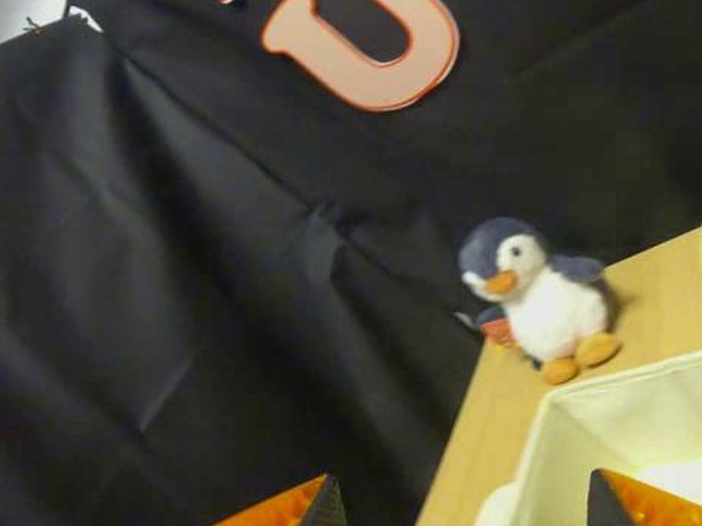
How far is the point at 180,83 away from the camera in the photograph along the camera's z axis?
0.949 metres

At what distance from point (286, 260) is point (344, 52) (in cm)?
44.6

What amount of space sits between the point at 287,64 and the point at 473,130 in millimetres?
357

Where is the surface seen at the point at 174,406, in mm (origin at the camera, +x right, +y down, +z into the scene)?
(-289, 250, 709)

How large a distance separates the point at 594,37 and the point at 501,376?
547 mm

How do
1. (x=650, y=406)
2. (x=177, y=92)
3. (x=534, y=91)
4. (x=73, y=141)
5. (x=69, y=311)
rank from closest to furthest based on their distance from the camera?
(x=650, y=406)
(x=534, y=91)
(x=69, y=311)
(x=73, y=141)
(x=177, y=92)

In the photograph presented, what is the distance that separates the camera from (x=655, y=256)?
1.895 ft

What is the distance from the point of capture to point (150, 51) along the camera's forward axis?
3.069 feet

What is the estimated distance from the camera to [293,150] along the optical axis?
917 millimetres

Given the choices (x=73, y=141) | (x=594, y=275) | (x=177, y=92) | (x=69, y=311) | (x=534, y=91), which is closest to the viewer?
(x=594, y=275)

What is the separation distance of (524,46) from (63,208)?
2.634 ft

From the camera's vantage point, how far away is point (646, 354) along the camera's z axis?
0.434 meters

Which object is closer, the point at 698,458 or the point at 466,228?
the point at 698,458

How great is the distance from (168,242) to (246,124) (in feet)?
1.017

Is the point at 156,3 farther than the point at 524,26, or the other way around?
the point at 156,3

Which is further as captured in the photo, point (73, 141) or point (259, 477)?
point (73, 141)

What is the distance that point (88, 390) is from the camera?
0.650 meters

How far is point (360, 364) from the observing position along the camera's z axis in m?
0.914

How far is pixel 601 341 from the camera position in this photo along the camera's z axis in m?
0.466

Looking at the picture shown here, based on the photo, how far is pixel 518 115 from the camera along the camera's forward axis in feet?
2.071

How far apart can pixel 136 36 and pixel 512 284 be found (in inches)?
40.73

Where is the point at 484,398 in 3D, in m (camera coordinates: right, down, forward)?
(0.181, 0.221, 0.643)

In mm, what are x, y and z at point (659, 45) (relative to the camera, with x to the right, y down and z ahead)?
(350, -313, 446)
